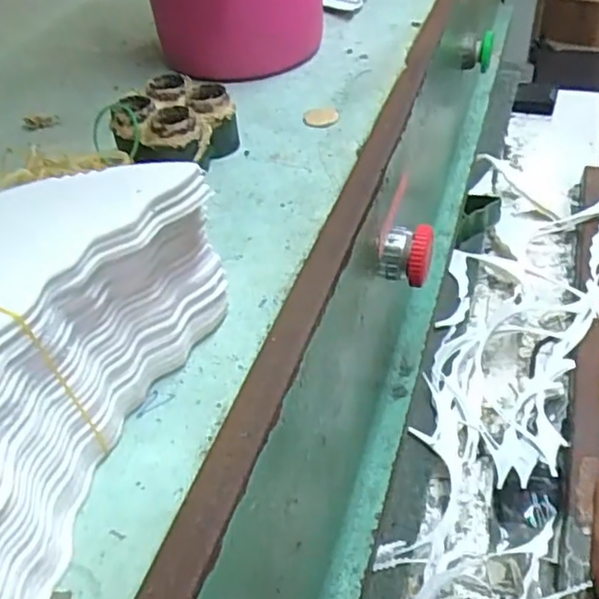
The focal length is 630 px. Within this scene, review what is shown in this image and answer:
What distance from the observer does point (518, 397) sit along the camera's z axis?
597 millimetres

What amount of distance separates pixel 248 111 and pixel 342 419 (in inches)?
8.53

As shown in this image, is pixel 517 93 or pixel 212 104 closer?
pixel 212 104

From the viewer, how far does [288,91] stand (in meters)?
0.419

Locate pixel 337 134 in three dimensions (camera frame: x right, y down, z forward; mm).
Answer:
(22, -96, 366)

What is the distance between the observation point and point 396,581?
46.8 cm

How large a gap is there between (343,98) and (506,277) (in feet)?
1.320

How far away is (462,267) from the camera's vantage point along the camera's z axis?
2.377 feet

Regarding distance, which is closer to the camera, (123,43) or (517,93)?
(123,43)

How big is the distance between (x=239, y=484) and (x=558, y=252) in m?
0.664

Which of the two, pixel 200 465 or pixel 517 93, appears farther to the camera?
pixel 517 93

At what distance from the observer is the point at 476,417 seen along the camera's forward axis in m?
0.573

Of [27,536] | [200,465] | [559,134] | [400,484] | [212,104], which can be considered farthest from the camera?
[559,134]

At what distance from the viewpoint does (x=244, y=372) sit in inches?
9.40

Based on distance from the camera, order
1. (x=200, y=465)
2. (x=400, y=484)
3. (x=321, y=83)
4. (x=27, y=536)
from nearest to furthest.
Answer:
(x=27, y=536) → (x=200, y=465) → (x=321, y=83) → (x=400, y=484)

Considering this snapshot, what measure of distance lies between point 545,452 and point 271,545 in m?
0.282

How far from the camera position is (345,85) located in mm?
414

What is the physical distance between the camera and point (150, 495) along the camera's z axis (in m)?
0.204

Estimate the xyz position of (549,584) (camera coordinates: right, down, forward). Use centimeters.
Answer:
(18.6, 21.2, 47.0)

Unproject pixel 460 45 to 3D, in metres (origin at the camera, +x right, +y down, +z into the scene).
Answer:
(0.155, -0.245, 0.610)

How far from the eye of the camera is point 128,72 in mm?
458

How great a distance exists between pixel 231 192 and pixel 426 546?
312 millimetres

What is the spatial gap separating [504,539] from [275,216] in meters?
0.344
